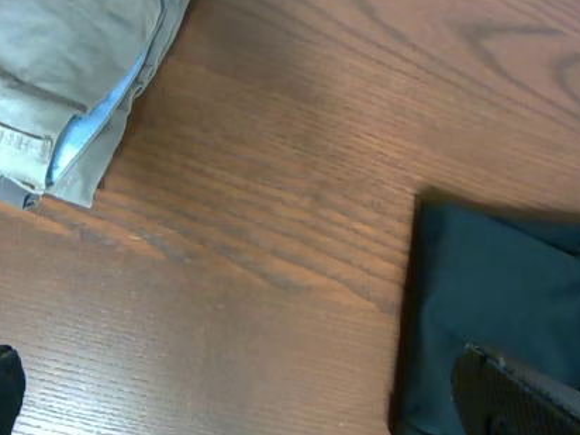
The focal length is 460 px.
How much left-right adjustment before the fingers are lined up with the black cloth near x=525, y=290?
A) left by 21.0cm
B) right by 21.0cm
B
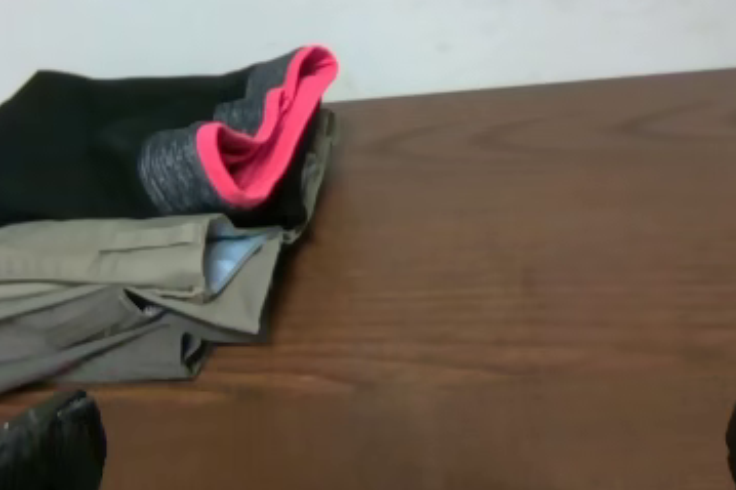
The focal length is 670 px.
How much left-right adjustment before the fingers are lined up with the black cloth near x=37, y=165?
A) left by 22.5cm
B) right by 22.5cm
A
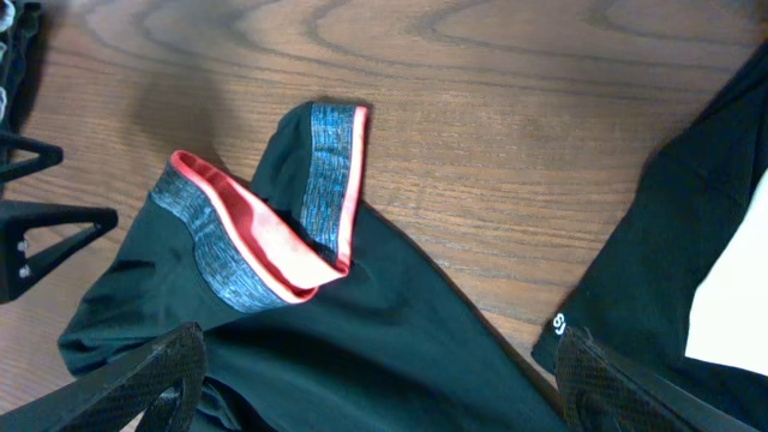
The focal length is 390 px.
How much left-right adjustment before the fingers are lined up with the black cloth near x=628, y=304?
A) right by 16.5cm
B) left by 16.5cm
A
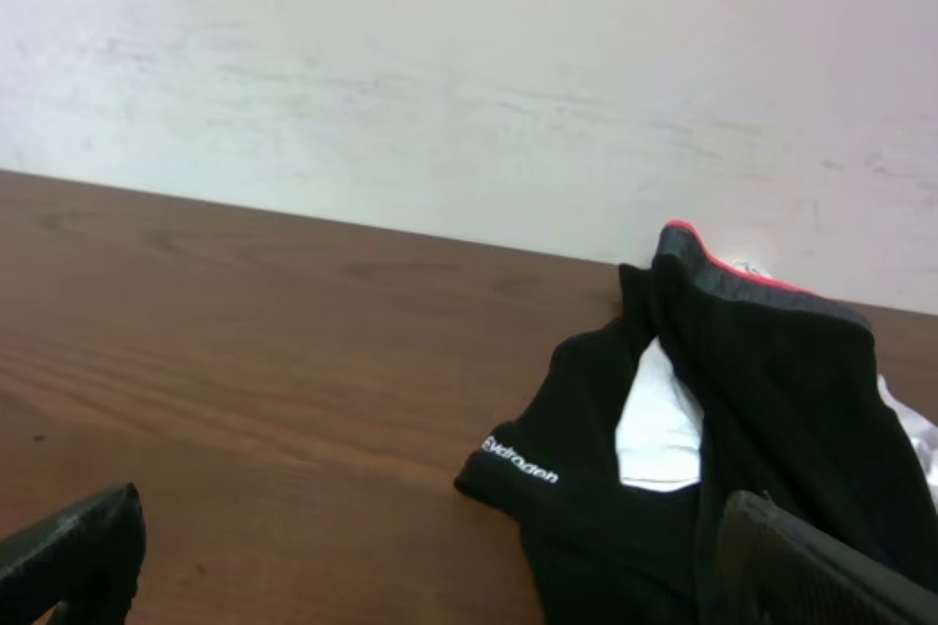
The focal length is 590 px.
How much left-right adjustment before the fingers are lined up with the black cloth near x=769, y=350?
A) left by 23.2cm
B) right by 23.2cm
B
